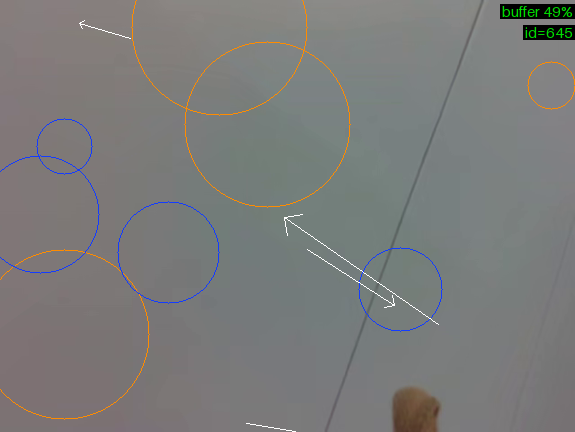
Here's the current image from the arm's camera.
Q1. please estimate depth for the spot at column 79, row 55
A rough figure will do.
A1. 30 cm

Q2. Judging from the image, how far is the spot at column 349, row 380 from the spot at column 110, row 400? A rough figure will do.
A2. 21 cm

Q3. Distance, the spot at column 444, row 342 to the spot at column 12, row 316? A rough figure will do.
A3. 41 cm

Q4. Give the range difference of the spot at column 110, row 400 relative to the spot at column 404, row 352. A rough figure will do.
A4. -18 cm

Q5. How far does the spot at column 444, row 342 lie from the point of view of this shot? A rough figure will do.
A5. 55 cm

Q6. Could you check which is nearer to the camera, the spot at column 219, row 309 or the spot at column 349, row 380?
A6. the spot at column 219, row 309

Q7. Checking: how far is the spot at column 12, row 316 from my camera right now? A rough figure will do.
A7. 29 cm

